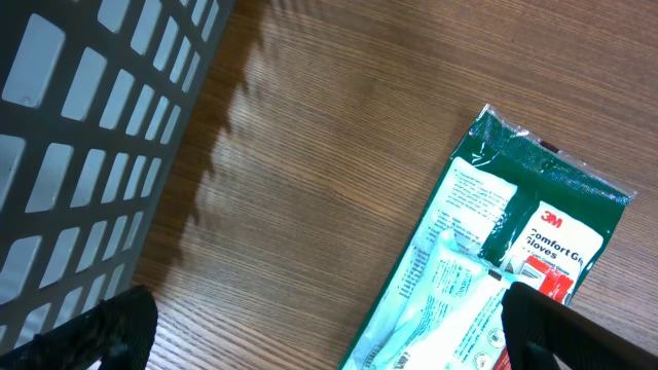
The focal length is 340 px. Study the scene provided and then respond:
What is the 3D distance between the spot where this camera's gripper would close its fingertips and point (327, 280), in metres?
0.175

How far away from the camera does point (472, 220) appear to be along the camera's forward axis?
0.255 m

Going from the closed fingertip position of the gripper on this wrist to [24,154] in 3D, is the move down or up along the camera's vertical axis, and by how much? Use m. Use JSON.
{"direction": "up", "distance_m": 0.044}

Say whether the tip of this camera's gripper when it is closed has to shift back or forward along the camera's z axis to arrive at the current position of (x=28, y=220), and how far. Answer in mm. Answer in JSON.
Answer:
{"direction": "forward", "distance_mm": 25}

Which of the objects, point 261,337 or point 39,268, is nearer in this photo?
point 39,268

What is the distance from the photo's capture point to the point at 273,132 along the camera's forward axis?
0.268m

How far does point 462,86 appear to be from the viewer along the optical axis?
269mm

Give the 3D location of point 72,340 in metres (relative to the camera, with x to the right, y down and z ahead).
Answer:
(-0.051, 0.031, 0.065)

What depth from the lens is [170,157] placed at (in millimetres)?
246

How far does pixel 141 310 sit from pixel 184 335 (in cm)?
21.2

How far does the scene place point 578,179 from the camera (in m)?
0.257

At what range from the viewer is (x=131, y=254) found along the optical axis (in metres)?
0.228

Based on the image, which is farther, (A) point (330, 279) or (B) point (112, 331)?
(A) point (330, 279)

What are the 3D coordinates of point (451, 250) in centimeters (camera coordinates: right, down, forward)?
(8.6, 4.5, 23.4)

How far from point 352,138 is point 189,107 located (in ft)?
0.410

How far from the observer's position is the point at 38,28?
0.097 metres

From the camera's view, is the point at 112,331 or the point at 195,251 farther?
the point at 195,251

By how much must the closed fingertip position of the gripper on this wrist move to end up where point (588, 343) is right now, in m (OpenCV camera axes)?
(0.050, -0.004, -0.032)

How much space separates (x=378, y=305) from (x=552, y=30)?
26.4 centimetres

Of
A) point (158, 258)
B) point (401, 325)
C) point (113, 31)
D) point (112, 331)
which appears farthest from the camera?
point (158, 258)

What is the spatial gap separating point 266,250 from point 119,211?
0.361 ft

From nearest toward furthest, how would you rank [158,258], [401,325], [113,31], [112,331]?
[112,331], [113,31], [401,325], [158,258]

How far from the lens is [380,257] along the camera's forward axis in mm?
265

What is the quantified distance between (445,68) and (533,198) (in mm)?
123

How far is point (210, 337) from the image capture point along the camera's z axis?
264 millimetres

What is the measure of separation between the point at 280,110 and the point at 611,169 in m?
0.273

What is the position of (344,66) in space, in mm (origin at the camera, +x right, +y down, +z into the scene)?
(12, -97, 269)
